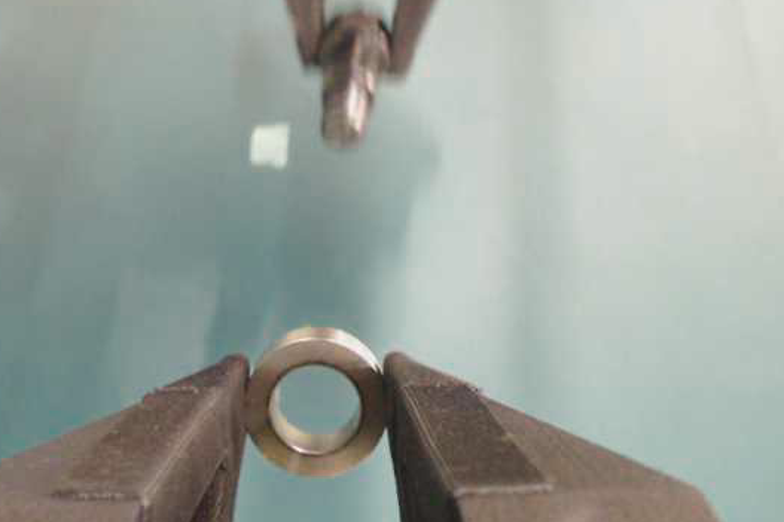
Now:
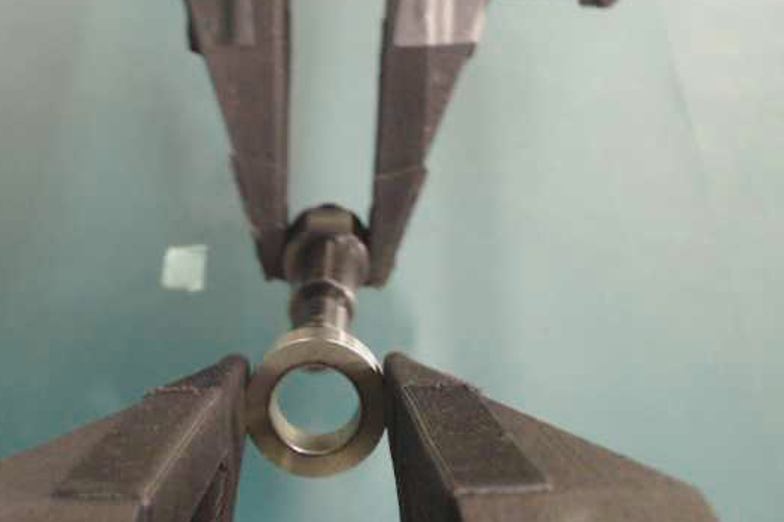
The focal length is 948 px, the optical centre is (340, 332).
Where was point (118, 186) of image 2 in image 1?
[171, 32]
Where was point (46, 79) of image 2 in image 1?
out of view
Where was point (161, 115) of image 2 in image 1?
out of view
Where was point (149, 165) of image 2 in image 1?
[198, 15]
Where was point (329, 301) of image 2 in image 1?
[355, 88]
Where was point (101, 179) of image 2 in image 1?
[156, 26]
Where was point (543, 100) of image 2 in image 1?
out of view
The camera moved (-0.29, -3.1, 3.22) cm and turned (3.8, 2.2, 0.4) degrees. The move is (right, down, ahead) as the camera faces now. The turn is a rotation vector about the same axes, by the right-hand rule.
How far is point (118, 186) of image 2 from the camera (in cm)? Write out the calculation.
In image 1: (171, 32)
Lens distortion: small
Corrected for the turn = (171, 32) rotated by (-3.8, -2.2, -0.4) degrees = (135, 99)
Parallax in y = 99 - 186 = -87 px
Pixels from centre = 99 - 332 = -233 px
Depth = (focal length × move down - pixels from centre × move ahead) / parallax = (948 × (-3.1) - (-233) × 3.22) / (-87) = (-2938.8 - (-750.26)) / (-87) = -2188.54 / (-87) = 25.2 cm
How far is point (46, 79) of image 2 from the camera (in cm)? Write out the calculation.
In image 1: out of view, so can't triangulate
Estimated depth ≈ 26.7 cm
